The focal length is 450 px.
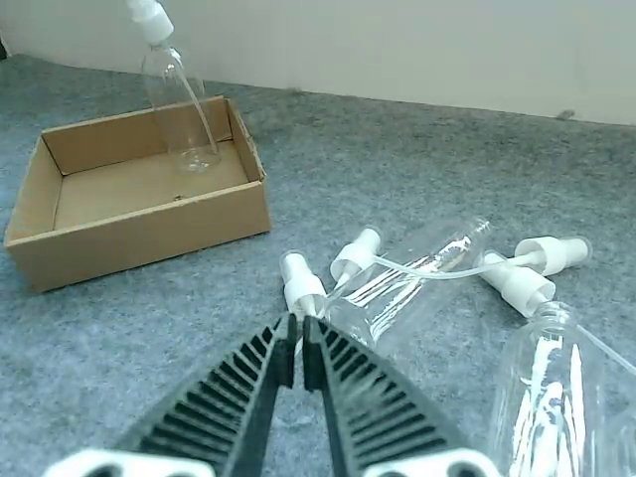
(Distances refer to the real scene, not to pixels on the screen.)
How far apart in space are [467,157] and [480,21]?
0.12m

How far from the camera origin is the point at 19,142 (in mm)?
451

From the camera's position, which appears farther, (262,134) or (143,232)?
(262,134)

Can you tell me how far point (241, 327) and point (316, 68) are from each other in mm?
320

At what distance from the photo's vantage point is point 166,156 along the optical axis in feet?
1.33

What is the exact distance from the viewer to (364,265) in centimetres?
26.3

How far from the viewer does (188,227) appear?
0.29 m

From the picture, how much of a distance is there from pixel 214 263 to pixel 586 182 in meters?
0.28

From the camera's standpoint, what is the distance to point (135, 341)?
252 millimetres

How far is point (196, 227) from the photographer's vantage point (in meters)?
0.29

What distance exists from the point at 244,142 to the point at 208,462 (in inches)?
11.65

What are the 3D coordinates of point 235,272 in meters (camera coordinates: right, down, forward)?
(-0.061, 0.022, 0.288)

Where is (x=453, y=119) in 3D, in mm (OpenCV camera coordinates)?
(116, -111, 418)

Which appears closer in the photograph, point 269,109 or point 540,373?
point 540,373

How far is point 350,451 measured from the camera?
0.08 metres

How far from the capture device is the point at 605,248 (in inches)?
11.05

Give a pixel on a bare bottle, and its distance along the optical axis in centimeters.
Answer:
[417, 274], 27.5 centimeters

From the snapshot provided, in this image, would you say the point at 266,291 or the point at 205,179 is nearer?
the point at 266,291
